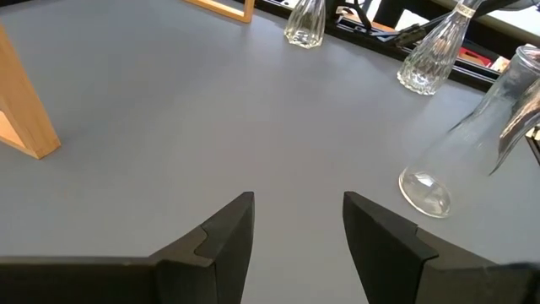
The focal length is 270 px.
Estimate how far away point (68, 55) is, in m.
0.306
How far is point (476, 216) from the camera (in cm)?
26.6
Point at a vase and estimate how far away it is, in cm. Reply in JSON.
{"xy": [466, 155], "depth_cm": 21.7}
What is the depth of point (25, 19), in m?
0.339
